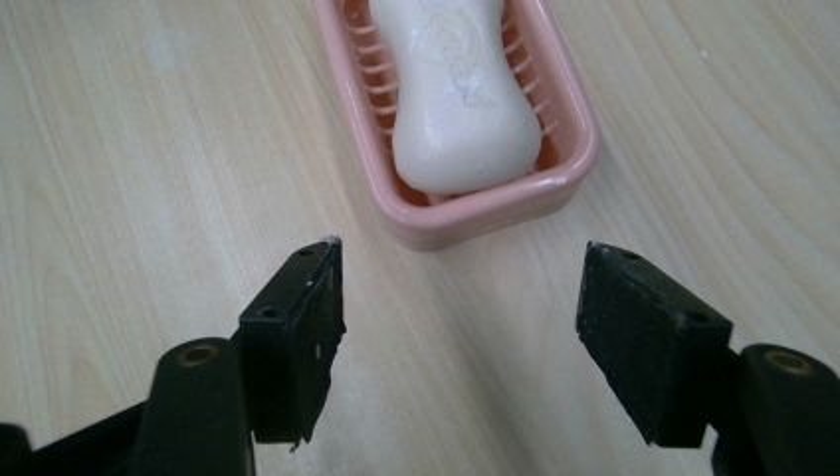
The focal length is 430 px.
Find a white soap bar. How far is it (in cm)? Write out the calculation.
Location: (468, 137)
Edge pixels: (399, 99), (514, 80)
Apparent span = √((514 − 399)² + (99 − 80)²) = 117 px
Physical span ≈ 3.9 cm
Distance from the camera = focal length × physical span / apparent span = 430 × 3.9 / 117 = 14.3 cm
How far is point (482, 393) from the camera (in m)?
0.17
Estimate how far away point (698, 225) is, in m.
0.17
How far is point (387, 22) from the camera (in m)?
0.15
